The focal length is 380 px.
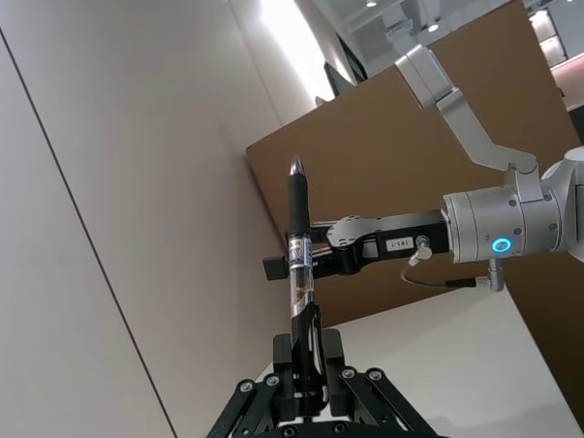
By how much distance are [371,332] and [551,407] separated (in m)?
0.420

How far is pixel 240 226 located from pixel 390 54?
3.177 meters

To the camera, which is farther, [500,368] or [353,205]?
[353,205]

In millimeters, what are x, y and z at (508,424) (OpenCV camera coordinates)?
(234, 222, 409)

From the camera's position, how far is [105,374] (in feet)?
1.637

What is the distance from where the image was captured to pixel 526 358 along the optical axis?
20.97 inches

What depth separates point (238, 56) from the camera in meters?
1.302

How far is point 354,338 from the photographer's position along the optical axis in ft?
2.665

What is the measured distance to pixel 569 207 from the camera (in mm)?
276

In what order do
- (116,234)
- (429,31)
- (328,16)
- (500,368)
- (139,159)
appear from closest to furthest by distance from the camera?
1. (500,368)
2. (116,234)
3. (139,159)
4. (328,16)
5. (429,31)

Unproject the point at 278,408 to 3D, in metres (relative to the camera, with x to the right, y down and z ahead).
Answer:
(-0.005, 0.073, 0.146)

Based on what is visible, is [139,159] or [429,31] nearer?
[139,159]

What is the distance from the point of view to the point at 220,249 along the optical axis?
0.820 meters

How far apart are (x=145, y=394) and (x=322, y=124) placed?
27.61 inches

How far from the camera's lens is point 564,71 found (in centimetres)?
335.1

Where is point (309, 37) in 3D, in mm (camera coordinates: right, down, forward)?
(107, -1115, 2329)

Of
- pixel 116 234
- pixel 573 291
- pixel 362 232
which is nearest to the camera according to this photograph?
pixel 362 232

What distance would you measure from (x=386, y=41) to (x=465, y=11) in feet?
2.516

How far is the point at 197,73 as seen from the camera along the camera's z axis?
1.007 meters

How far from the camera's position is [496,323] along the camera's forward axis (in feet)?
2.174

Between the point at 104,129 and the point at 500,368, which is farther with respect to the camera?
the point at 104,129

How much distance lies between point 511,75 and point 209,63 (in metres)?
0.772

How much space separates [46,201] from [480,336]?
2.290 ft
